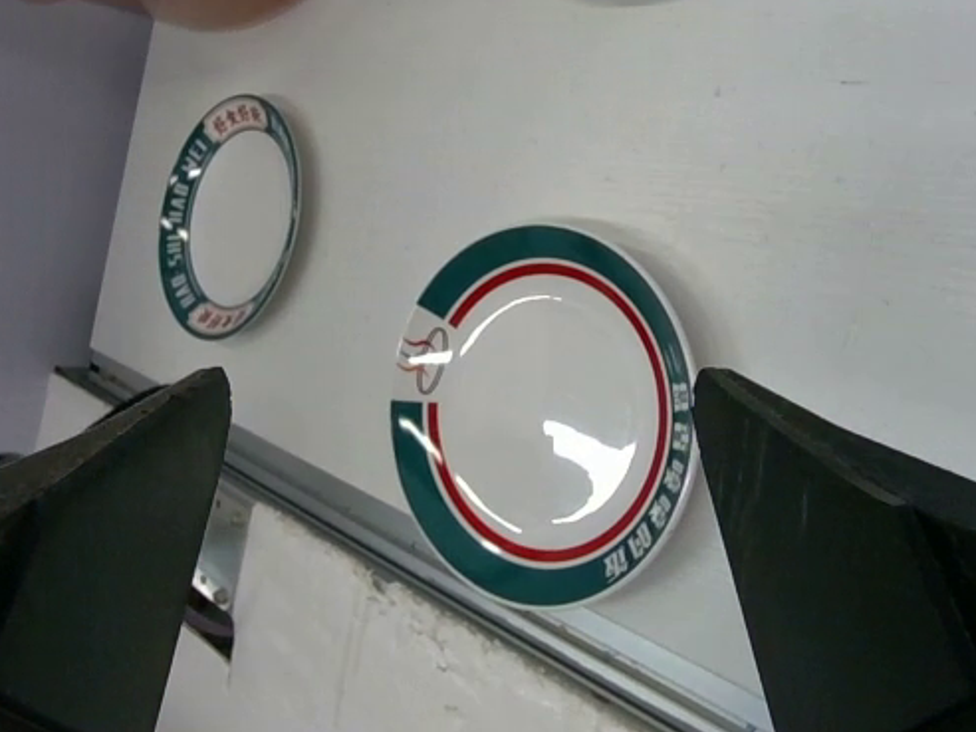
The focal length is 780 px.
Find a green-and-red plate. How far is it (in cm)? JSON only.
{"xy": [542, 409], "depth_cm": 42.2}
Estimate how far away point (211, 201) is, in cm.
66.2
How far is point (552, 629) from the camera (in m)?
0.400
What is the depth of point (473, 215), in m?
0.474
